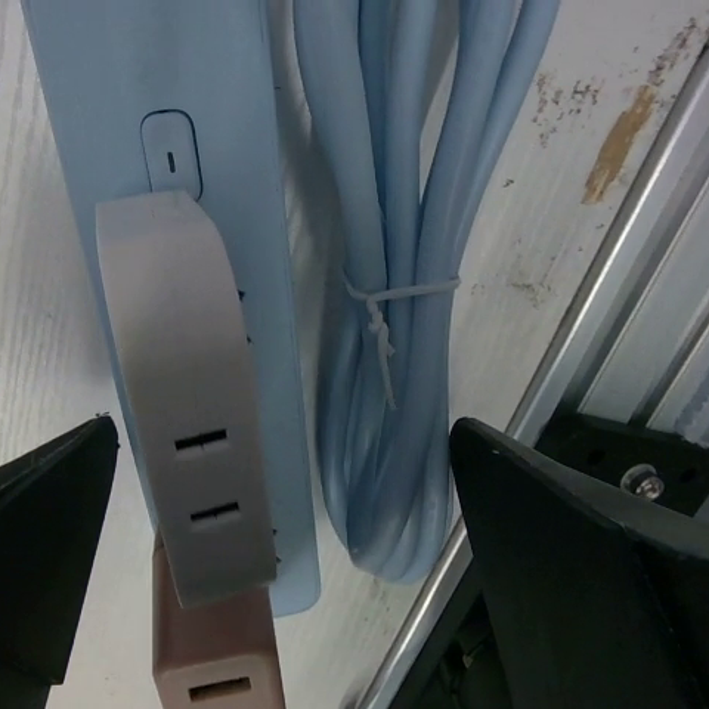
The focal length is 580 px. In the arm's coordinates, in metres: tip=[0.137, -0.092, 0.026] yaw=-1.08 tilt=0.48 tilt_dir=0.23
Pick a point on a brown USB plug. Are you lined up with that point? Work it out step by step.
Brown USB plug: at (214, 660)
Spot straight below the gripper: (282, 433)
Offset right in the picture ~ -0.019 m
Offset up in the picture ~ -0.021 m
Picture right, in the arm's axes = (cos(yaw), sin(yaw)) = (cos(-1.08), sin(-1.08)) = (0.471, -0.882)
Picture up, in the arm's axes = (-sin(yaw), cos(yaw)) = (0.882, 0.471)
Move = offset right * picture right + offset up * picture up = -0.019 * (0.471, -0.882) + (-0.021) * (0.882, 0.471) = (-0.027, 0.007) m
Goal = tip + move = (0.137, -0.092) + (-0.027, 0.007) = (0.110, -0.085) m
Distance to move = sqrt((-0.027)**2 + 0.007**2) = 0.028 m
Lined up (within 0.02 m)? 0.028 >= 0.02, so no
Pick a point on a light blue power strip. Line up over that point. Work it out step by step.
Light blue power strip: at (155, 84)
Spot straight below the gripper: (282, 433)
Offset right in the picture ~ -0.024 m
Offset up in the picture ~ 0.081 m
Picture right, in the arm's axes = (cos(yaw), sin(yaw)) = (cos(-1.08), sin(-1.08)) = (0.471, -0.882)
Picture up, in the arm's axes = (-sin(yaw), cos(yaw)) = (0.882, 0.471)
Move = offset right * picture right + offset up * picture up = -0.024 * (0.471, -0.882) + 0.081 * (0.882, 0.471) = (0.060, 0.059) m
Goal = tip + move = (0.137, -0.092) + (0.060, 0.059) = (0.197, -0.033) m
Distance to move = sqrt(0.060**2 + 0.059**2) = 0.084 m
Lined up already (within 0.02 m)? 0.084 >= 0.02, so no
